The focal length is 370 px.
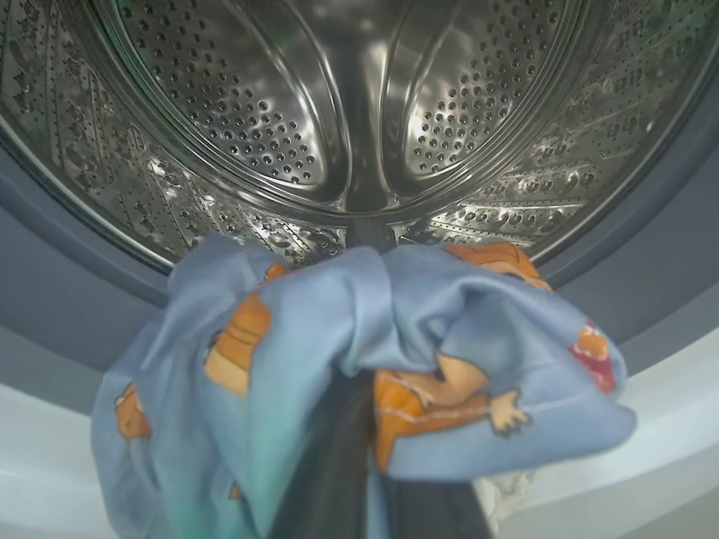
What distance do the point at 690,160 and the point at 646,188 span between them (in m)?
0.02

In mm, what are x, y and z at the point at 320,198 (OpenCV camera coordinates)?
(-49, -90, 466)

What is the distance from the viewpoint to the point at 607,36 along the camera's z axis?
322 mm

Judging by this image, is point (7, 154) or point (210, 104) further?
point (210, 104)

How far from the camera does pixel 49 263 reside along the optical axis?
14.0 cm

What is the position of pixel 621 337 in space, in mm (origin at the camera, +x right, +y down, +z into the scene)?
(109, 29, 144)

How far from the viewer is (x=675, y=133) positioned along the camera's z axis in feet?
0.51

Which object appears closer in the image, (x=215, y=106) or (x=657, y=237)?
(x=657, y=237)

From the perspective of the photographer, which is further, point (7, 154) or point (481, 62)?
point (481, 62)

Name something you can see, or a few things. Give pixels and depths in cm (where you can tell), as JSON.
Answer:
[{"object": "grey seal", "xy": [1, 262], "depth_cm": 12.2}, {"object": "clothes", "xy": [329, 321]}, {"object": "steel drum", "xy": [248, 113], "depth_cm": 40.4}]

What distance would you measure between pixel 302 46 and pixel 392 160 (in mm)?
156

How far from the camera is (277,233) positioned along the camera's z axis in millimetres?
426

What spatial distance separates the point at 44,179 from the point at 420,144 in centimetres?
36.5

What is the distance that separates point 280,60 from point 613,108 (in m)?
0.32

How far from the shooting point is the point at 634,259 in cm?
15.4

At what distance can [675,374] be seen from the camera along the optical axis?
6.29 inches

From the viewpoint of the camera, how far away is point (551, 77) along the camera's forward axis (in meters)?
0.38

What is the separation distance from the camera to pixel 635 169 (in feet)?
0.58
